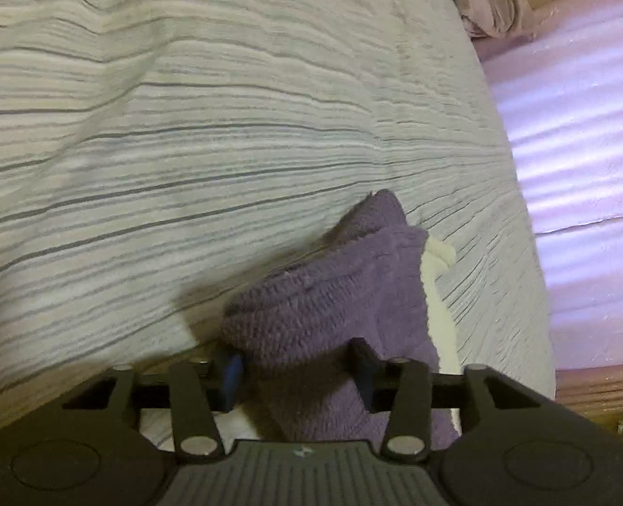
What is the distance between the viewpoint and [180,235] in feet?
0.494

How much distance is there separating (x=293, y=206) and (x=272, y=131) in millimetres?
48

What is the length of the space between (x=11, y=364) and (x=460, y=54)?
0.965 m

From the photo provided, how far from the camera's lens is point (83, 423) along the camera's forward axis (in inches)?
2.20

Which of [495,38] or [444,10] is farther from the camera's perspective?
[495,38]

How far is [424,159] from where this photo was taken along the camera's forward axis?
1.252ft

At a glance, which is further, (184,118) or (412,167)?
(412,167)

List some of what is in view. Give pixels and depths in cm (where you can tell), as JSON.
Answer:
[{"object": "striped bed", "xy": [167, 145], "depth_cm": 15.0}, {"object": "folded purple sweater", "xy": [333, 298]}]

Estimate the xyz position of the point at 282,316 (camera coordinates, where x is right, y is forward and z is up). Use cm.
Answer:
(-1.1, 13.5, -2.5)

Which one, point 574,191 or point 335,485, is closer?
point 335,485

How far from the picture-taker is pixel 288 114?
0.216 meters

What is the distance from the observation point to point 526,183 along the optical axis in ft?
4.544

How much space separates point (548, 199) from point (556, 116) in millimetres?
390

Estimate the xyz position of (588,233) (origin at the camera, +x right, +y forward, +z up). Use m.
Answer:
(1.307, 1.267, 0.091)

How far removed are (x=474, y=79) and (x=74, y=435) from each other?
0.997 meters

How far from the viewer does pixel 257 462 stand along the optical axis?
55 mm

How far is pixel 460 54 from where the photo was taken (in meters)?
0.735

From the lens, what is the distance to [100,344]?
4.52 inches
